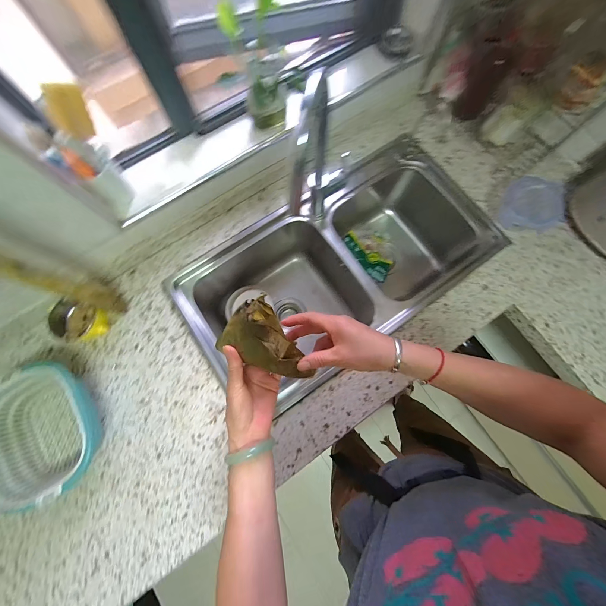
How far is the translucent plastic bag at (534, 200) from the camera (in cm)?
63.3
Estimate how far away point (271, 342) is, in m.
0.308
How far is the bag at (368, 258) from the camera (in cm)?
82.7
